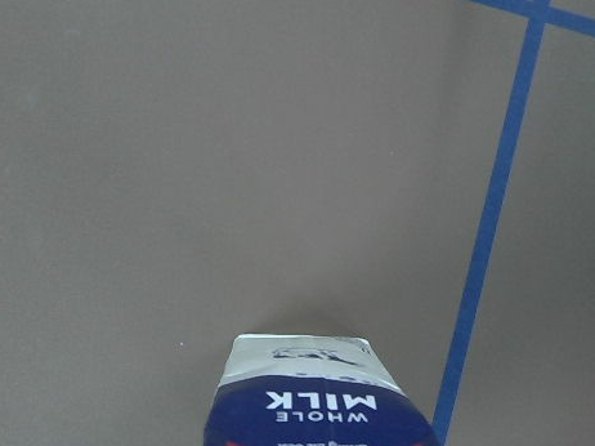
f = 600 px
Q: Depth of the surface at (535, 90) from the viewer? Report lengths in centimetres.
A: About 33.9 cm.
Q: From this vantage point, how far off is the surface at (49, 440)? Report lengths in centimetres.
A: About 32.4 cm.
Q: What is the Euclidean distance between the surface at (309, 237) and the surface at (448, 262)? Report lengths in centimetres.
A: About 8.0 cm.
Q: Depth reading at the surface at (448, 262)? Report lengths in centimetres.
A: About 33.5 cm.
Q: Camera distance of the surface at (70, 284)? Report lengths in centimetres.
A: About 32.6 cm.
